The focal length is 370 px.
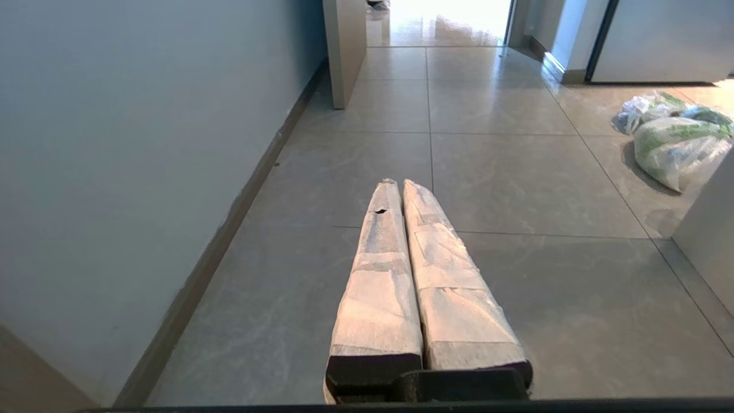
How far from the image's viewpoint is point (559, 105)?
5.747 feet

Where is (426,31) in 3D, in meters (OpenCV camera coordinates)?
(0.459, -1.374, 2.804)

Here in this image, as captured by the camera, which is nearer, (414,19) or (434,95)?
(434,95)

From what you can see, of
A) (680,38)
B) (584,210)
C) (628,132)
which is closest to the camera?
(584,210)

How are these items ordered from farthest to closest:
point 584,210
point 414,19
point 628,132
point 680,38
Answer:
point 414,19 → point 680,38 → point 628,132 → point 584,210

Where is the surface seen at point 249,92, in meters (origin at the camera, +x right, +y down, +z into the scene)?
(-0.377, -0.394, 1.212)

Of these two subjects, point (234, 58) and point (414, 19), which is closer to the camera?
point (234, 58)

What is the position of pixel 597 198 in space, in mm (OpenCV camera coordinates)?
(754, -50, 1204)

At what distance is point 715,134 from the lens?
3.948 ft

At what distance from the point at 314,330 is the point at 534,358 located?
1.592 ft

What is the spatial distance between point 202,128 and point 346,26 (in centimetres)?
106.3

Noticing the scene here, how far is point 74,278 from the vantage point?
593 millimetres

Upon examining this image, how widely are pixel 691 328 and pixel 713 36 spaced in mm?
1640

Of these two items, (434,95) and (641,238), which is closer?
(641,238)

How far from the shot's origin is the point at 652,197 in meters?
1.199

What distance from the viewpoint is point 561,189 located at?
1.249m

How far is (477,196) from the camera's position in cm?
123.8

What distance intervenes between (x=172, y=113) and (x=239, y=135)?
0.343 metres

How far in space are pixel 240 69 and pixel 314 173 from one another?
1.390 feet

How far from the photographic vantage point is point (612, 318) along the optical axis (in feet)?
2.831

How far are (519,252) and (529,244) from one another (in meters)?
0.044

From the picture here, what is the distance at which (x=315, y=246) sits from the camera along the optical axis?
1.081 metres

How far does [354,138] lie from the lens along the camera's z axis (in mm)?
1568
